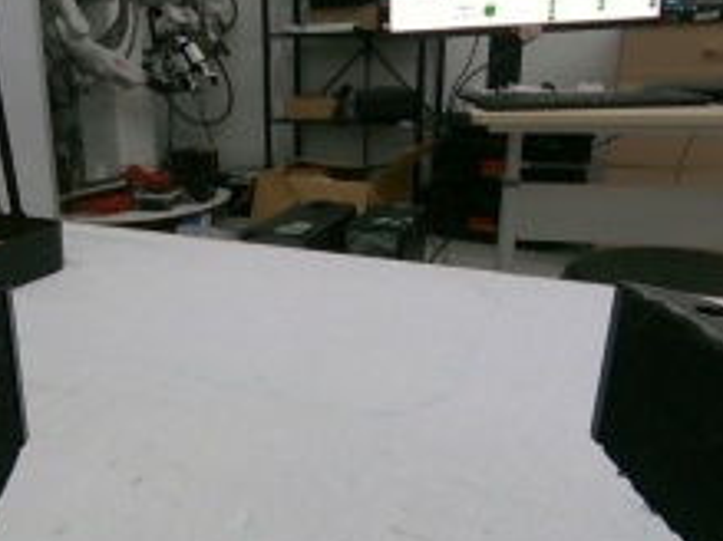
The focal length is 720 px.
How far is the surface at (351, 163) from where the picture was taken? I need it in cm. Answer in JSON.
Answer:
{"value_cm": 344.7}
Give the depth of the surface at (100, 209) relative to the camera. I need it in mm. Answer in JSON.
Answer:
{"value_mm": 2879}
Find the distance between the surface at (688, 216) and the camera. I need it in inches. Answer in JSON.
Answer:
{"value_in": 73.9}
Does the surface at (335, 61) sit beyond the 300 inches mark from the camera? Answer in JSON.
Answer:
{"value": false}
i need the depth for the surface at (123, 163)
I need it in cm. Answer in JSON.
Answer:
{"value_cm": 306.1}
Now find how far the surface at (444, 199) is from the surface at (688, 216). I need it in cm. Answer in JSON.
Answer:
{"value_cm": 117.9}
